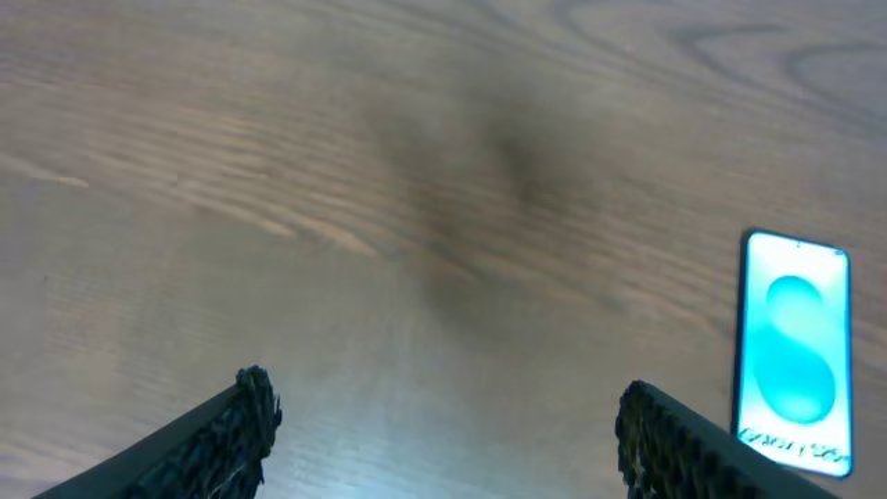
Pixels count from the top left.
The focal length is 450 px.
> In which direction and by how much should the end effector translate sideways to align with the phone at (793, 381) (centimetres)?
23.4 centimetres right
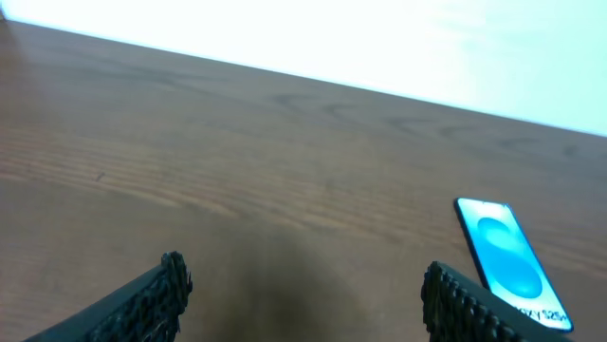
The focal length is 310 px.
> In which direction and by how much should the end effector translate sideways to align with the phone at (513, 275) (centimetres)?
21.8 centimetres right
